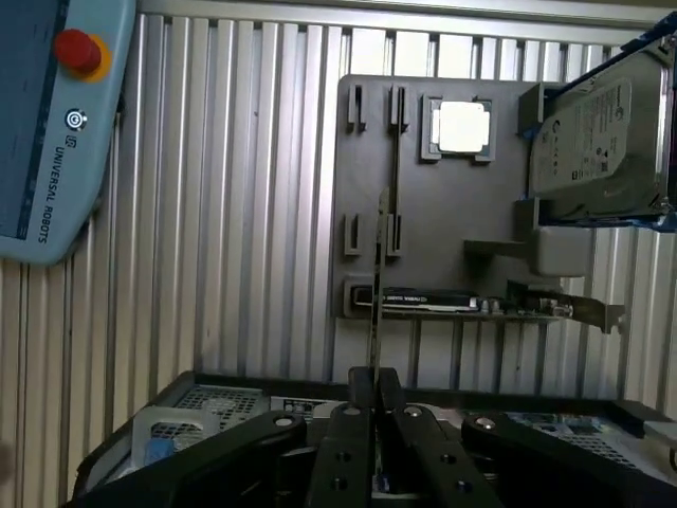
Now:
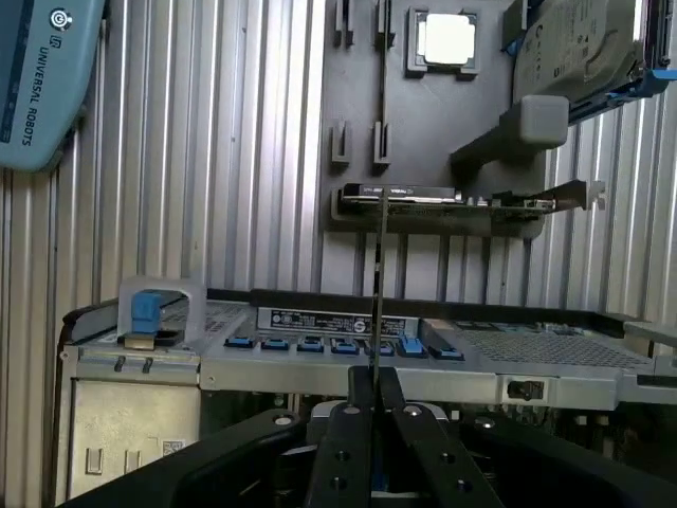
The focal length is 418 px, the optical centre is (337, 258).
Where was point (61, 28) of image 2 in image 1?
[77, 128]
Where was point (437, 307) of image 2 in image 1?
[449, 396]
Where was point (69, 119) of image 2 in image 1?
[83, 214]
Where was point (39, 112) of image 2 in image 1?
[55, 210]
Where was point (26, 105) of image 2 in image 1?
[43, 203]
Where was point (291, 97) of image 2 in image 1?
[303, 183]
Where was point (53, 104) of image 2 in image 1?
[68, 201]
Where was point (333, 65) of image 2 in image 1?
[345, 152]
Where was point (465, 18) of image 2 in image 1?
[480, 105]
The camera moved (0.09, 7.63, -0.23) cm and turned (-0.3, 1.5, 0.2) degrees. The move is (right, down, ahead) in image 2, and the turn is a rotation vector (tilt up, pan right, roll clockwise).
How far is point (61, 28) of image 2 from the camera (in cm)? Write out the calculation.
Match in image 1: (77, 128)
Lens distortion: small
Without the rotation = (77, 128) rotated by (0.3, -1.5, -0.2) degrees = (61, 124)
Disparity in y = 124 - 28 = 96 px
Pixels from centre = 124 - 258 = -134 px
Depth = (focal length × move down - pixels from centre × move ahead) / disparity = (418 × 7.63 - (-134) × (-0.23)) / 96 = (3189.34 - 30.82) / 96 = 3158.52 / 96 = 32.9 cm
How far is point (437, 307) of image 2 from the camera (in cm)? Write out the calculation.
Match in image 1: (449, 396)
Lens distortion: small
Without the rotation = (449, 396) rotated by (0.3, -1.5, -0.2) degrees = (438, 392)
Disparity in y = 392 - 307 = 85 px
Pixels from centre = 392 - 258 = 134 px
Depth = (focal length × move down - pixels from centre × move ahead) / disparity = (418 × 7.63 - 134 × (-0.23)) / 85 = (3189.34 - (-30.82)) / 85 = 3220.16 / 85 = 37.9 cm
